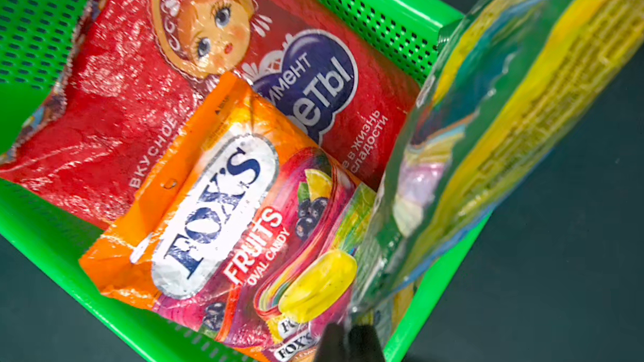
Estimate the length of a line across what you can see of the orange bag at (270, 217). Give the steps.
Physical size ≈ 12.8 cm
Edges: (187, 326), (322, 151)
Size in the image = √((322 − 187)² + (326 − 151)²) = 221 px
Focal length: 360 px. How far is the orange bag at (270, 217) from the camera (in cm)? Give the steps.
Distance = focal length × physical size ÷ size in the image = 360 × 12.8 ÷ 221 = 20.9 cm
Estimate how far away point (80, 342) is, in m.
0.360
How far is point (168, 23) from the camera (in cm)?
21.8
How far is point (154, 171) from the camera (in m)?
0.201
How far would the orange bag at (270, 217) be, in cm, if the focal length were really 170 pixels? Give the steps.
Distance = focal length × physical size ÷ size in the image = 170 × 12.8 ÷ 221 = 9.8 cm
